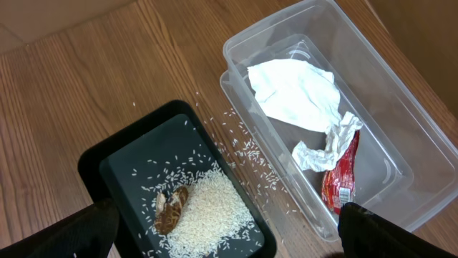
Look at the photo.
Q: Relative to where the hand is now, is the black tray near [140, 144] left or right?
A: Left.
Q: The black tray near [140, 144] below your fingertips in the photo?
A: No.
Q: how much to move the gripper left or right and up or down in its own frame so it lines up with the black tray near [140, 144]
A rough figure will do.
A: Left 147 mm; down 117 mm.
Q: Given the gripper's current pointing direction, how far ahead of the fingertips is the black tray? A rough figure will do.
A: 261 mm.
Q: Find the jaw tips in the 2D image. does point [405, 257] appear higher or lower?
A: Lower.
